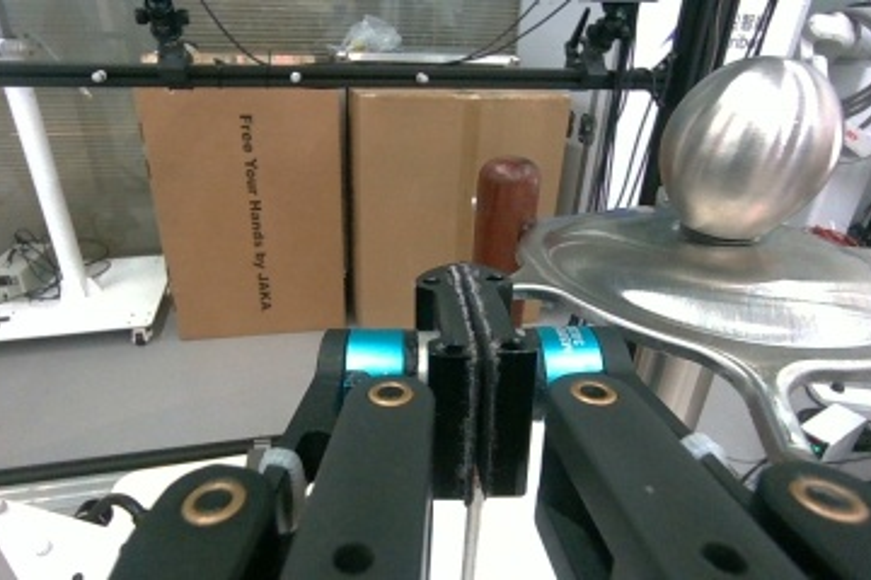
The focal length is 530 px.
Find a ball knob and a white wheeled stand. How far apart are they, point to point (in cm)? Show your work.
Ball knob: at (751, 134), depth ~ 10.0 cm
White wheeled stand: at (61, 300), depth ~ 205.1 cm
Gap in the image plane ~ 141.4 cm
Depth gap = 205.1 - 10.0 = 195.1 cm
Straight-line distance = sqrt(gap in the image plane**2 + depth gap**2) = sqrt(141.4**2 + 195.1**2) = 241.0 cm
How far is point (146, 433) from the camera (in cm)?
152.1
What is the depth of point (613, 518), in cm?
5.4
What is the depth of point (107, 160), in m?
2.367
